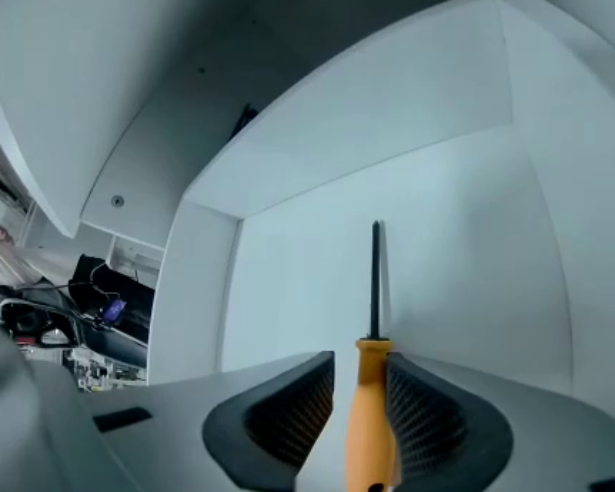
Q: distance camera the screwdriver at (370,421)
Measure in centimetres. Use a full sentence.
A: The distance between the lens and the screwdriver at (370,421) is 9 centimetres.
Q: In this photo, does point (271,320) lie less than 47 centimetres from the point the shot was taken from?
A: Yep
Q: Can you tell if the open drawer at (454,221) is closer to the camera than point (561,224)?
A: Nope
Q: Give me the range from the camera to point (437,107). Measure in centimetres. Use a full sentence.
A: From where the picture was taken, point (437,107) is about 10 centimetres away.
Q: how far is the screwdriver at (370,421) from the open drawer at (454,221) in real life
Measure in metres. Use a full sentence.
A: Measured point to point, the open drawer at (454,221) and the screwdriver at (370,421) are 0.12 metres apart.
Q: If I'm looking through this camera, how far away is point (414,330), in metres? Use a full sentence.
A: From the viewpoint of this photo, point (414,330) is 0.10 metres away.
